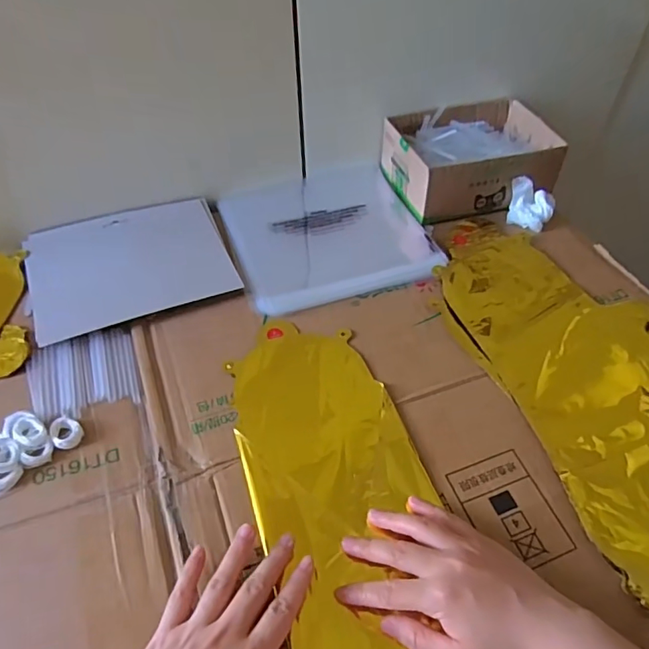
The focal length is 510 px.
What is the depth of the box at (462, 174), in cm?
63.3
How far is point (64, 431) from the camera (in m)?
0.408
